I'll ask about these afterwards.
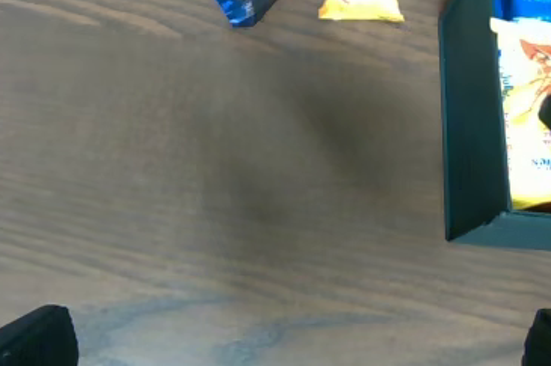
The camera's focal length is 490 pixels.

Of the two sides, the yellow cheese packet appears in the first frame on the right.
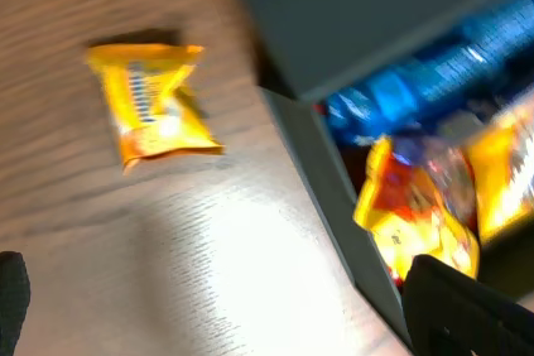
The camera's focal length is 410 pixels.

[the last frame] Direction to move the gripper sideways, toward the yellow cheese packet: left.
